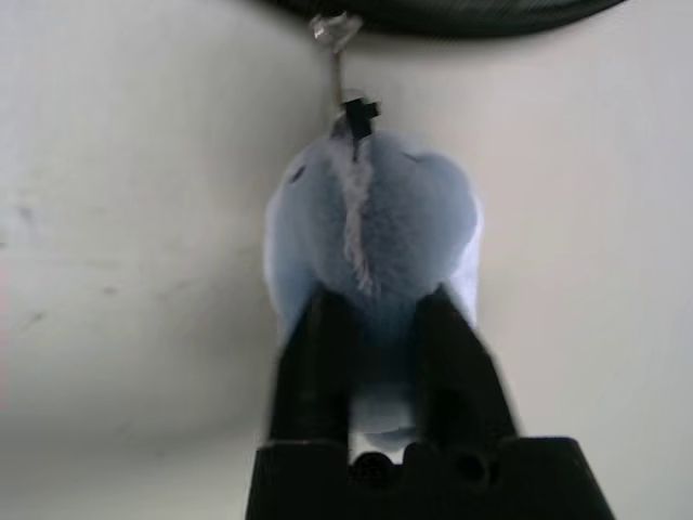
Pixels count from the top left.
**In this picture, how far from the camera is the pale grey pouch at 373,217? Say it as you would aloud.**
Eleven centimetres.

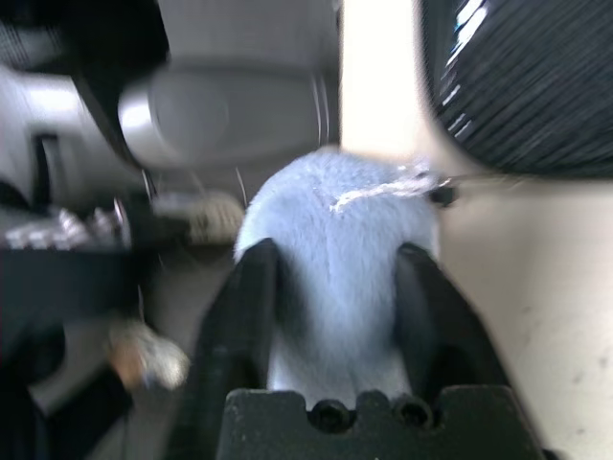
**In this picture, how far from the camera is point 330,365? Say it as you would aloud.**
Twelve centimetres.

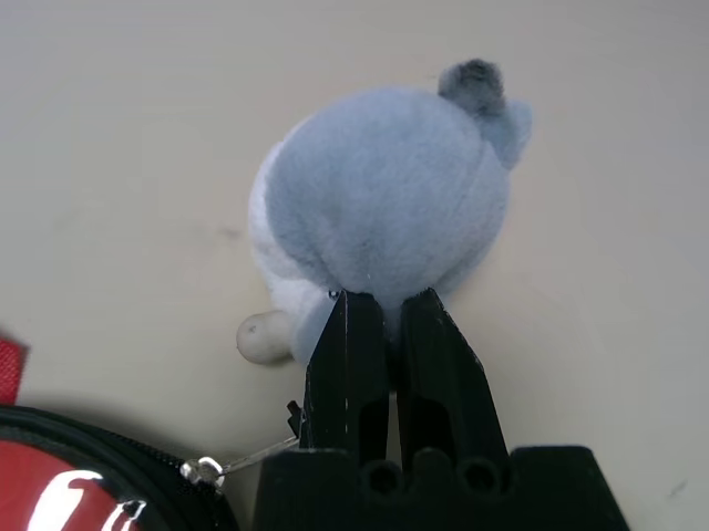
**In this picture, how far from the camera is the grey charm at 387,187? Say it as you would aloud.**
Twelve centimetres.

